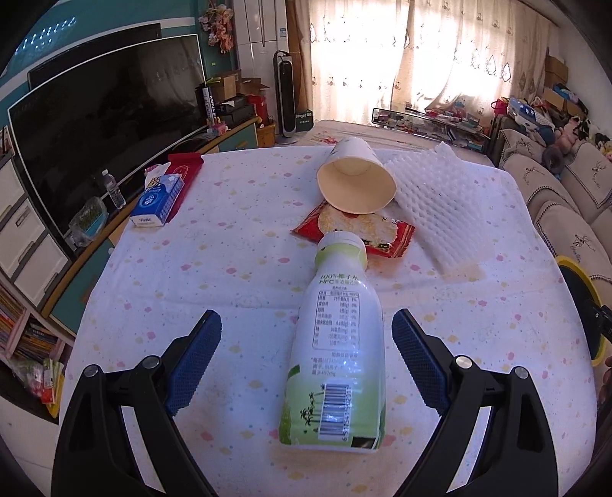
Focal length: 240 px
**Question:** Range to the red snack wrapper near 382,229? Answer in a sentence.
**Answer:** Seen from the camera, the red snack wrapper near 382,229 lies at a depth of 22.5 cm.

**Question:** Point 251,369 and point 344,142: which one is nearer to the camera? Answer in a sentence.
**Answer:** Of point 251,369 and point 344,142, the shallower in depth is point 251,369.

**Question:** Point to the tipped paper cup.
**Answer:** 355,179

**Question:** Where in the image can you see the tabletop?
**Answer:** 214,275

